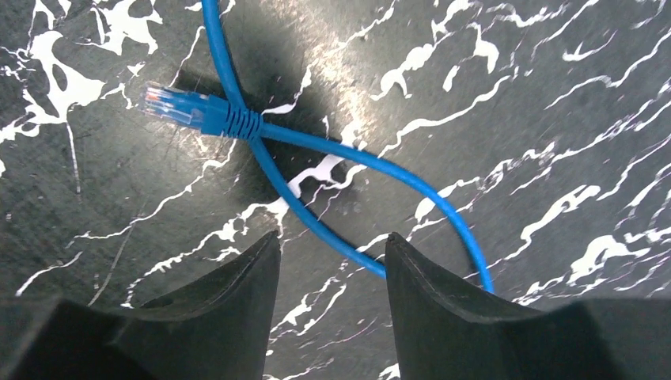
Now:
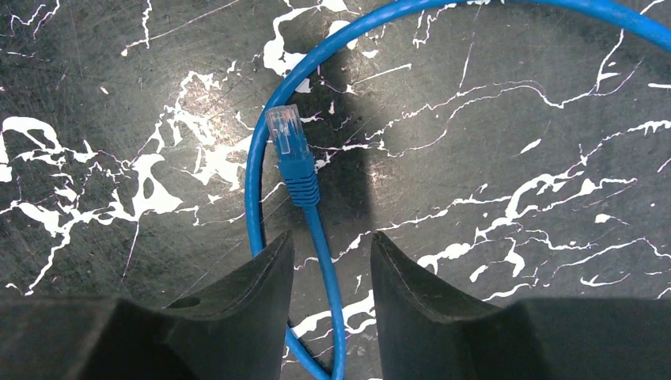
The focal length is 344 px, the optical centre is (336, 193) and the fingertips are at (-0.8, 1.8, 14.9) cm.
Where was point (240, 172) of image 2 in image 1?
[153, 27]
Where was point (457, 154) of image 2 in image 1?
out of view
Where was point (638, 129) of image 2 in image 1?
out of view
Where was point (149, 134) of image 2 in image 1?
[32, 8]
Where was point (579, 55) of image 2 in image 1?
out of view
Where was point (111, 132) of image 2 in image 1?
out of view
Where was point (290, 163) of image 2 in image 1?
out of view
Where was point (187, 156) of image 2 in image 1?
[86, 23]
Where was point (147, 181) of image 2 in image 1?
[55, 69]
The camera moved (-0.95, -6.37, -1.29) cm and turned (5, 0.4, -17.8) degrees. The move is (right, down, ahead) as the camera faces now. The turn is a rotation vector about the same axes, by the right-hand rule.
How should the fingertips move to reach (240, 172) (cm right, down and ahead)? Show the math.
In image 1: (153, 27)
Lens distortion: small
Without the rotation = (153, 27) rotated by (-5, -0.4, 17.8) degrees = (211, 16)
Parallax in y = 16 - 172 = -156 px
Pixels from centre = 16 - 193 = -177 px
Depth = (focal length · move down - pixels from centre · move ahead) / parallax = (344 · (-6.37) - (-177) · (-1.29)) / (-156) = (-2191.28 - 228.33) / (-156) = -2419.61 / (-156) = 15.5 cm
Right of the camera = (x - centre x) · depth / focal length = (240 - 336) · 15.5 / 344 = -4.3 cm
Down from the camera = (y - centre y) · depth / focal length = (172 - 193) · 15.5 / 344 = -0.9 cm
From the fingertips = (right, down, depth) - fingertips = (-4.3, -0.9, 15.5) - (-0.8, 1.8, 14.9) = (-3.5, -2.7, 0.6) cm
Is that point where the fingertips would close? no
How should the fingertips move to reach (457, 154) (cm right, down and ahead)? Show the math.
In image 1: out of view, so can't triangulate
Depth ≈ 15.7 cm
Right of the camera = (x - centre x) · depth / focal length = (457 - 336) · 15.7 / 344 = 5.5 cm
Down from the camera = (y - centre y) · depth / focal length = (154 - 193) · 15.7 / 344 = -1.8 cm
From the fingertips = (right, down, depth) - fingertips = (5.5, -1.8, 15.7) - (-0.8, 1.8, 14.9) = (6.3, -3.6, 0.8) cm
Is that point where the fingertips would close? no
